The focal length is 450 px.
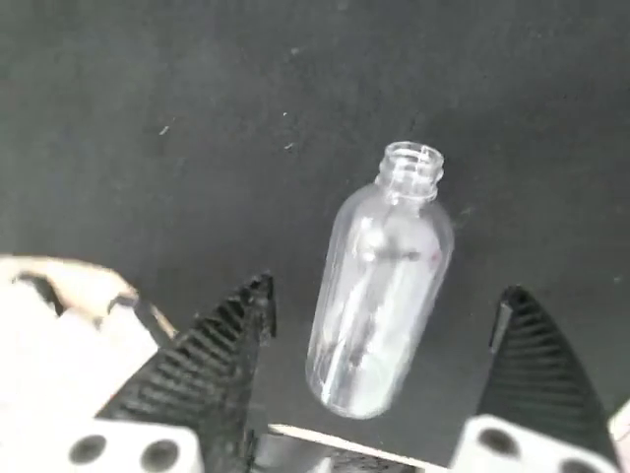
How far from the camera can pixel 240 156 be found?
0.560 ft

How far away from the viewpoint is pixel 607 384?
0.643 ft

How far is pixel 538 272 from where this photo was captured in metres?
0.174

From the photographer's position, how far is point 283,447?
0.861ft

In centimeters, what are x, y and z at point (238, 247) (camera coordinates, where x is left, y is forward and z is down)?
(3.1, 19.3, 0.7)

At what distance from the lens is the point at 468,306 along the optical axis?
0.188m

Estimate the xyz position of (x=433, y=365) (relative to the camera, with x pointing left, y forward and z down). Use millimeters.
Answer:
(-58, 209, 62)

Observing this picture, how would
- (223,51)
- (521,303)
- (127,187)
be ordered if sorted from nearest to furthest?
(521,303)
(223,51)
(127,187)

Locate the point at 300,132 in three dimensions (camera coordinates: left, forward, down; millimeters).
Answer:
(3, 161, -36)

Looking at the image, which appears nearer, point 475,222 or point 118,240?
point 475,222

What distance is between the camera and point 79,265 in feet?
0.718

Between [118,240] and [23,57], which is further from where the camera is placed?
[118,240]

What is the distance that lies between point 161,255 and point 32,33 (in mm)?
98

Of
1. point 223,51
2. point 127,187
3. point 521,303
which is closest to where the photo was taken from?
point 521,303

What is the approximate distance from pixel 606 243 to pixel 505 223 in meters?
0.036

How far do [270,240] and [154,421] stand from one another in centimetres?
11.2

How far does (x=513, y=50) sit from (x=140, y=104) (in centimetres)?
12.9

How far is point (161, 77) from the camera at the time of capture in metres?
0.160

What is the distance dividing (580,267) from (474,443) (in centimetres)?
12.4

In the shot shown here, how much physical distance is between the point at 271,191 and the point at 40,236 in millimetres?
117

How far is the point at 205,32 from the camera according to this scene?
0.149m

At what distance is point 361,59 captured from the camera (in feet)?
0.476

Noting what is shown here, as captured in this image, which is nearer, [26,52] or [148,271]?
[26,52]
